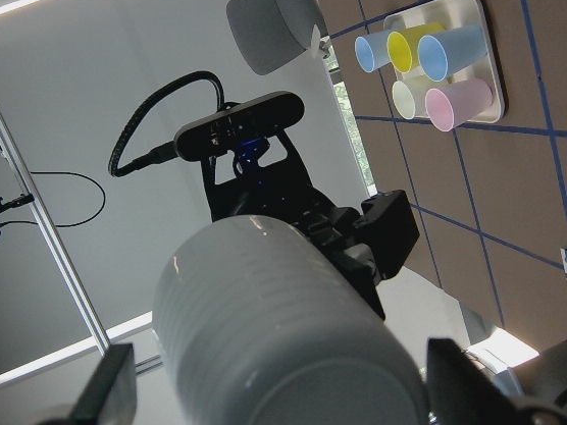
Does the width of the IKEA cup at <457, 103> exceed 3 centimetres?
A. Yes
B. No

A. Yes

